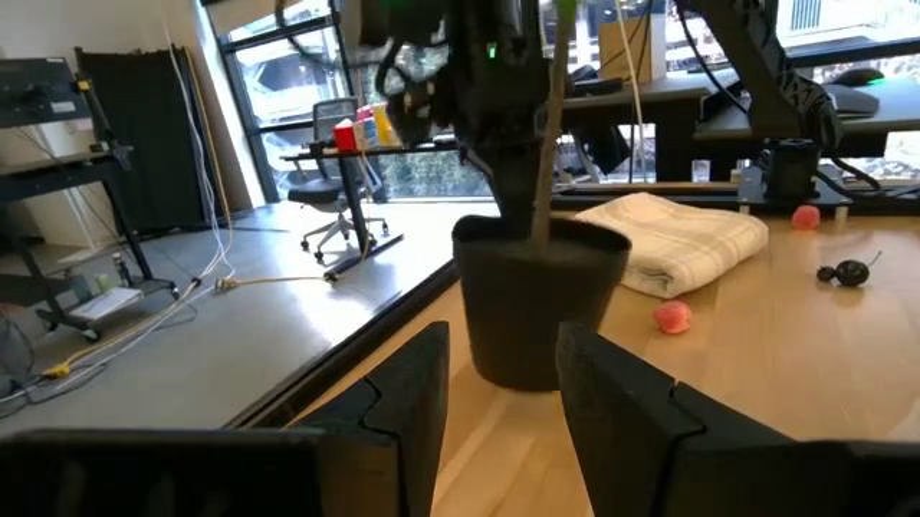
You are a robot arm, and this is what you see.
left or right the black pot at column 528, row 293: right
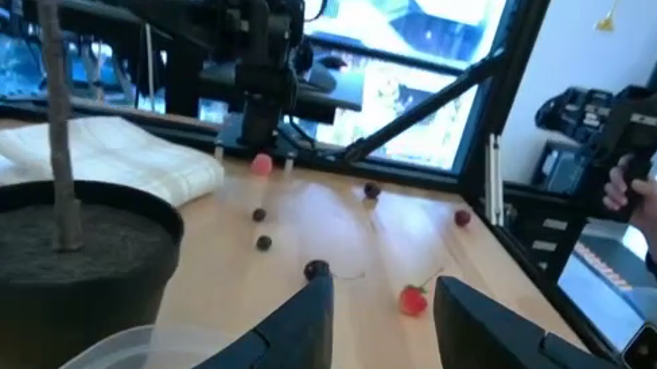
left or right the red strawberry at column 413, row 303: right
